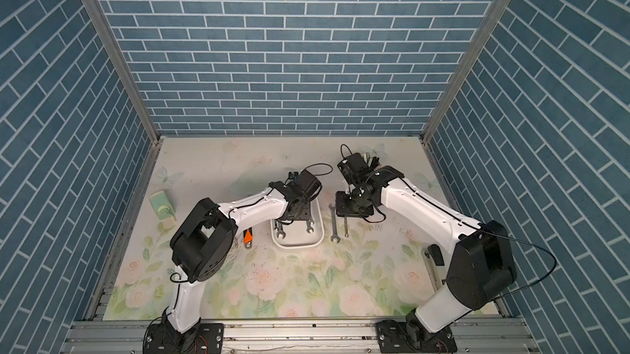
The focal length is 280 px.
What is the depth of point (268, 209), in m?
0.614
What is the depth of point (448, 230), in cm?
48.6
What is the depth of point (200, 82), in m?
1.063
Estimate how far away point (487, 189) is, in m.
0.914
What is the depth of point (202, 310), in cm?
80.2
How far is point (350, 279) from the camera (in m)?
0.857
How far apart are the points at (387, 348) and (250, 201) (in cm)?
54.2
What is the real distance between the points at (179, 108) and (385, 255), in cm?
93.7
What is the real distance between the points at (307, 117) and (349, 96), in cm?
18.7
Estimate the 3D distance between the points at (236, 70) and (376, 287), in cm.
84.9
